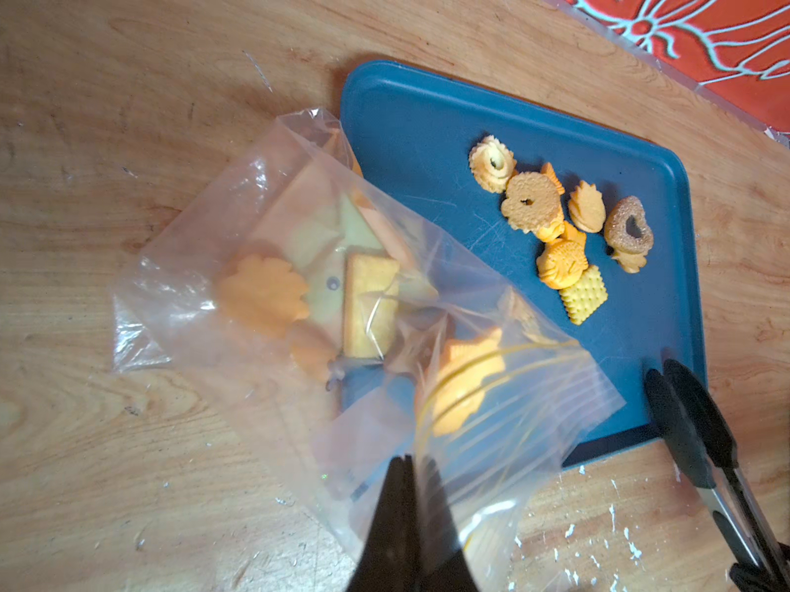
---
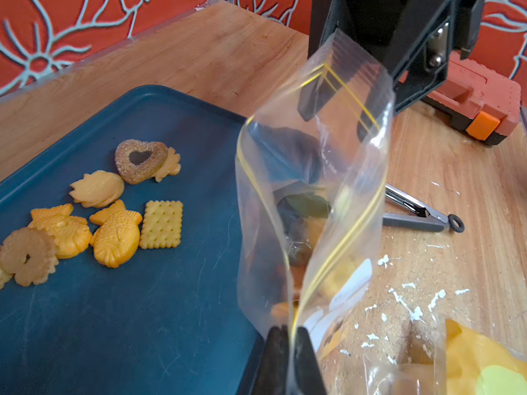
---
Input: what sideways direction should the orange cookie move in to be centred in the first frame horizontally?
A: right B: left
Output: B
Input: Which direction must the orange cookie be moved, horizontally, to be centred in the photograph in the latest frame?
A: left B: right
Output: B
